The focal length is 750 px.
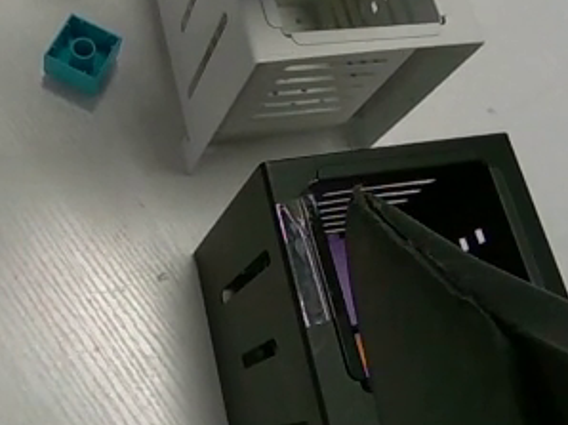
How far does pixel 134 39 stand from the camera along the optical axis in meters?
0.42

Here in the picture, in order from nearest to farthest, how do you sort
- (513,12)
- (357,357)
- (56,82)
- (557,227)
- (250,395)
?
(357,357), (250,395), (56,82), (557,227), (513,12)

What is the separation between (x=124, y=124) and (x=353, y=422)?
21.7cm

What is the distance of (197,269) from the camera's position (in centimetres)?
39.3

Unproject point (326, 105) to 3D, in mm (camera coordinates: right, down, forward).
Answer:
(22, -56, 392)

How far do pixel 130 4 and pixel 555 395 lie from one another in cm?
39.7

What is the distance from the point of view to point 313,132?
0.44m

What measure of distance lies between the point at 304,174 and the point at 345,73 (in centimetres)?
8.5

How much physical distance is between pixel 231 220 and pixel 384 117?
128mm

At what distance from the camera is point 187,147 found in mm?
400

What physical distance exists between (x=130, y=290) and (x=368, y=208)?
25.8 cm

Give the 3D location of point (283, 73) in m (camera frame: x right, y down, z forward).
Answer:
(-0.001, -0.059, 0.317)

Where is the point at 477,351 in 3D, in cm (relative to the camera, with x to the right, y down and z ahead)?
(2.2, 1.6, 9.3)

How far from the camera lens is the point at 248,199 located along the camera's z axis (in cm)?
29.9

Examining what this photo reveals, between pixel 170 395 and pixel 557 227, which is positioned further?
pixel 557 227

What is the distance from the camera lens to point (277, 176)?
0.28 metres

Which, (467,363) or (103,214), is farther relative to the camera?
(103,214)

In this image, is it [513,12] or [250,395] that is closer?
[250,395]

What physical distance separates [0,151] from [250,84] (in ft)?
0.50

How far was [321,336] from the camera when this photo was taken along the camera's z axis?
0.27 meters

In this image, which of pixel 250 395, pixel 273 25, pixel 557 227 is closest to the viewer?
pixel 273 25

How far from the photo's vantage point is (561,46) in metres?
0.52

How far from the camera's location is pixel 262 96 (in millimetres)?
339
